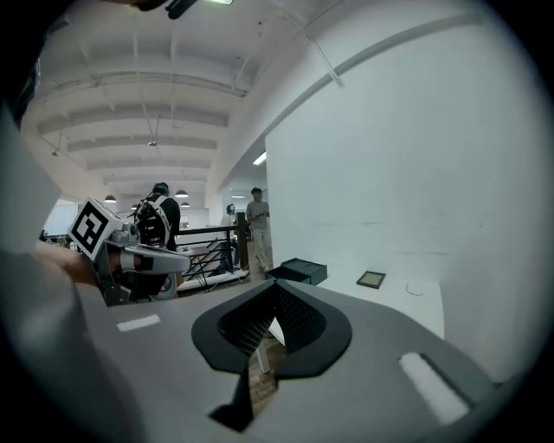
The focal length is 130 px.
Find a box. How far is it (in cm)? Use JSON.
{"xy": [298, 271], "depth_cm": 65.2}
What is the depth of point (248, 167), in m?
2.33
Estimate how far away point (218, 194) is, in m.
4.06
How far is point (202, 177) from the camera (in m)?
5.11
